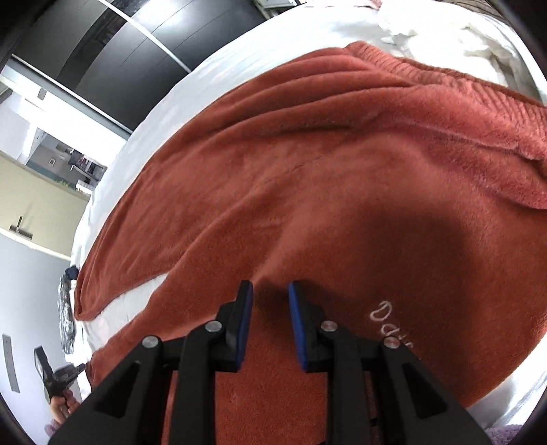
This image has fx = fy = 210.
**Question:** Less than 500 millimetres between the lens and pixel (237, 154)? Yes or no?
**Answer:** Yes.

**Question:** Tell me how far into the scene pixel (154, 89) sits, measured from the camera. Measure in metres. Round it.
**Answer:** Approx. 1.30 metres.

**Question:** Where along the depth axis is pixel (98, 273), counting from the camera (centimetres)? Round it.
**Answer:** Approx. 31 centimetres.

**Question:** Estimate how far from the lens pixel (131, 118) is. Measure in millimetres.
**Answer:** Approx. 1435 millimetres.

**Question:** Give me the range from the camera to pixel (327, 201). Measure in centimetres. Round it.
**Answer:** Approx. 15 centimetres.

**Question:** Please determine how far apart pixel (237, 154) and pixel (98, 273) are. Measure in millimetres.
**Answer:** Approx. 371 millimetres.

